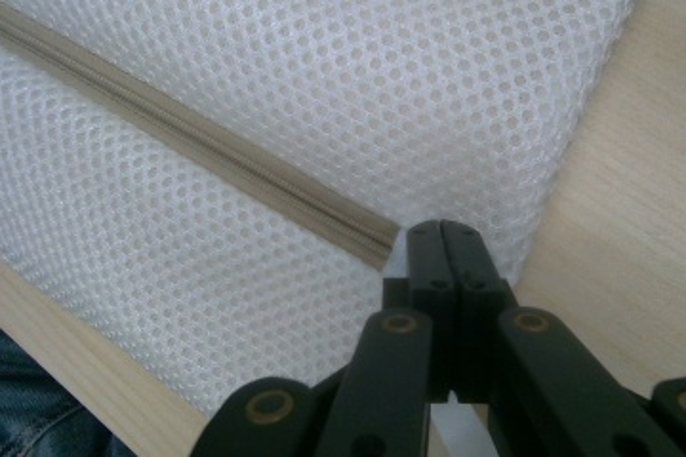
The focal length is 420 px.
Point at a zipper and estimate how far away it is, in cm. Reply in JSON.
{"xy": [347, 223], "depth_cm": 10.1}
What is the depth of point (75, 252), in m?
0.129
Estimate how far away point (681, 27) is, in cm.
10.3
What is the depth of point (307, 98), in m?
0.114
